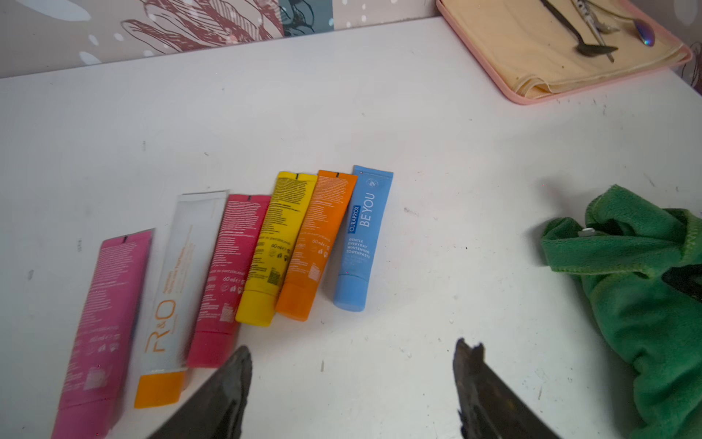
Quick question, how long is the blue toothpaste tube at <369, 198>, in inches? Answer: around 5.9 inches
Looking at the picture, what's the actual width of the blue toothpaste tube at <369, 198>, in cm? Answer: around 3.2 centimetres
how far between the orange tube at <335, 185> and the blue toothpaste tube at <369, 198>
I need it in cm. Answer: around 4.0 centimetres
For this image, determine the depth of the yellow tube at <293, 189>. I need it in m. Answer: around 0.264 metres
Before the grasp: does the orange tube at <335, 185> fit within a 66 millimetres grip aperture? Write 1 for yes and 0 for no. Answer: 1
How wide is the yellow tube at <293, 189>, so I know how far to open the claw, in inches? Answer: around 1.3 inches
